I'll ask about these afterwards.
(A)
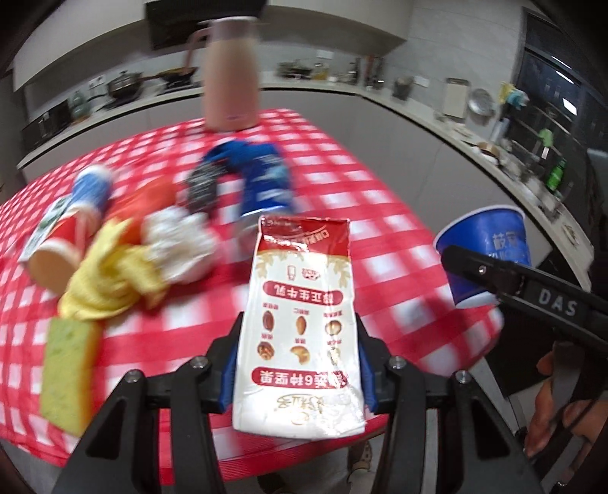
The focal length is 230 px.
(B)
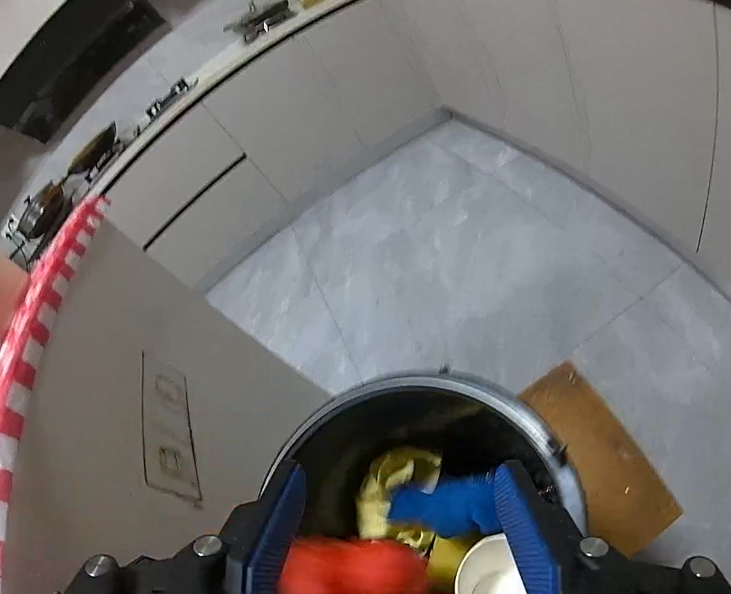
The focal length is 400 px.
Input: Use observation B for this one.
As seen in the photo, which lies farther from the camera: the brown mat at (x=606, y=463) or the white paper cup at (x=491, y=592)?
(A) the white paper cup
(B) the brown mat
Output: B
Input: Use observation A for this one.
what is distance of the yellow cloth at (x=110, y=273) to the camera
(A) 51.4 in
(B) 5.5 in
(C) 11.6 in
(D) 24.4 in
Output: B
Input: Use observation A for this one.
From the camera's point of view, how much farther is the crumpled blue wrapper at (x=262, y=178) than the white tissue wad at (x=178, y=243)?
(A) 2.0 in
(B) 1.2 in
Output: B
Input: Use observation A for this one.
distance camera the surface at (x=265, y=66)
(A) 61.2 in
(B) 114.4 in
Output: A
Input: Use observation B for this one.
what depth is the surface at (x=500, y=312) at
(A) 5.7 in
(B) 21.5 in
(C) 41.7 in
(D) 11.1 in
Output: C
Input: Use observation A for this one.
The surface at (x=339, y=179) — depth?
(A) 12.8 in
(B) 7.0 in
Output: A
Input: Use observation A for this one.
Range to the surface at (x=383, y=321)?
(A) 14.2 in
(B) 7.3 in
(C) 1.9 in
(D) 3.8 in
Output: B
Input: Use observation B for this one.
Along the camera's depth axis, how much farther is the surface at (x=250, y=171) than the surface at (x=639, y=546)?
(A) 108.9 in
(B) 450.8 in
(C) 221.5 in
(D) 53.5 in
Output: D
